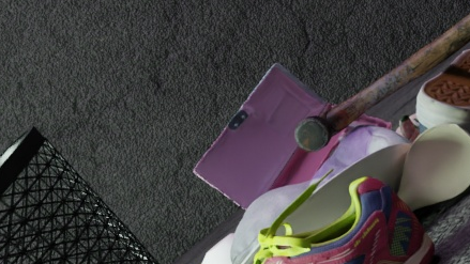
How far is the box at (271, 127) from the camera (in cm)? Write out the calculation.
Edge pixels: (194, 172), (391, 125)
Physical span: about 23.8 cm
Span in pixels = sqrt((391 - 194)^2 + (172 - 125)^2) = 203 px
Focal length: about 980 px
Depth = focal length * physical span / span in pixels = 980 * 23.8 / 203 = 114.9 cm
